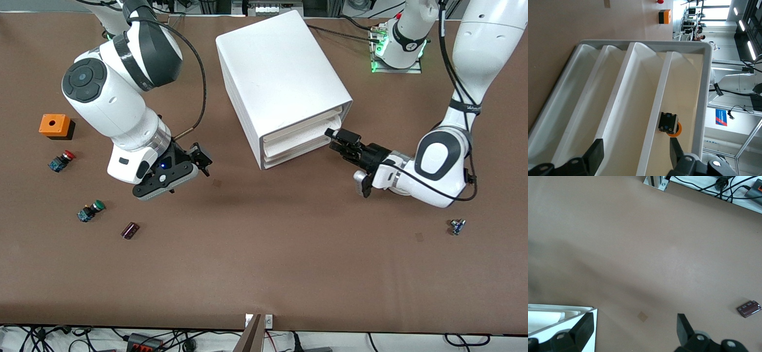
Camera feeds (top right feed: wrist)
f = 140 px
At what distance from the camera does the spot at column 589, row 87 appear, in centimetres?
It's about 25.7 centimetres away.
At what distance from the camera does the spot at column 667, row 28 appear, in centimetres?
It's about 120.0 centimetres away.
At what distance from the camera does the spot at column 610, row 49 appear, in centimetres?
It's about 29.0 centimetres away.
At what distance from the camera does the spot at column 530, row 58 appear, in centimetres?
It's about 23.7 centimetres away.
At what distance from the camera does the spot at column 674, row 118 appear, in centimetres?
It's about 26.8 centimetres away.
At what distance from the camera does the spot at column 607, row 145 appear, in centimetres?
It's about 22.3 centimetres away.
